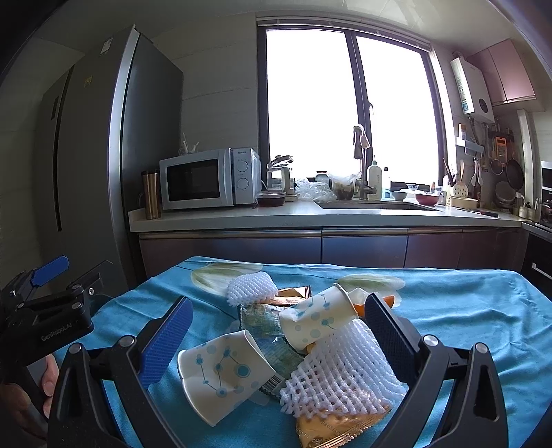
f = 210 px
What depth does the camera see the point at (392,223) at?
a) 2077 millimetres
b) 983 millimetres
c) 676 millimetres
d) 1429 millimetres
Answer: c
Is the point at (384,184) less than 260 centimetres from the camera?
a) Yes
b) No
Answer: a
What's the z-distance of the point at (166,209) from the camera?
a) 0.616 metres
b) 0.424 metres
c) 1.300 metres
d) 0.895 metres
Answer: d
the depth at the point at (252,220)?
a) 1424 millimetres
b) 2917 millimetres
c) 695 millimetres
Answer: c
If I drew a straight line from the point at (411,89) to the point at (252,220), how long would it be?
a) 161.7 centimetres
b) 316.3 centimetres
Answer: a
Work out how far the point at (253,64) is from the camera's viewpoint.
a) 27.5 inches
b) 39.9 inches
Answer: b
